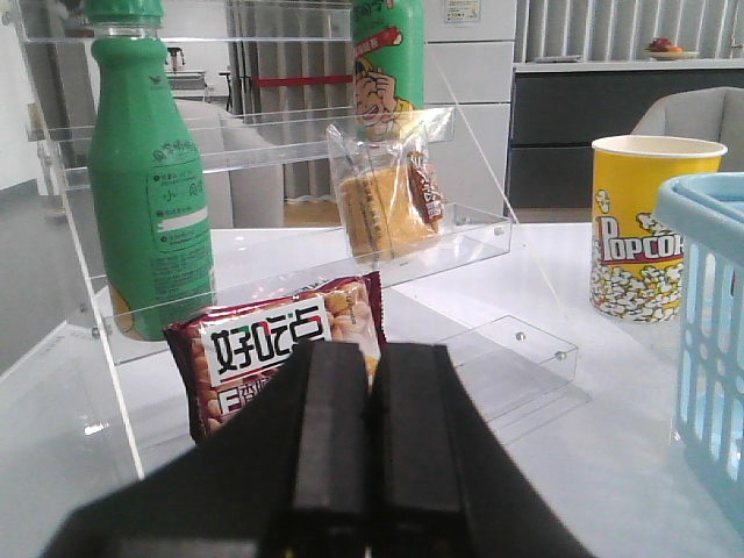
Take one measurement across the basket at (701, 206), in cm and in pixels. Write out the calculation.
Real size ≈ 19.8 cm
Edges: (699, 174), (699, 479)
Apparent size = 479 - 174 = 305 px
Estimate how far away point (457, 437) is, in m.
0.083
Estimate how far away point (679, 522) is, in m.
0.343
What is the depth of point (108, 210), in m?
0.334
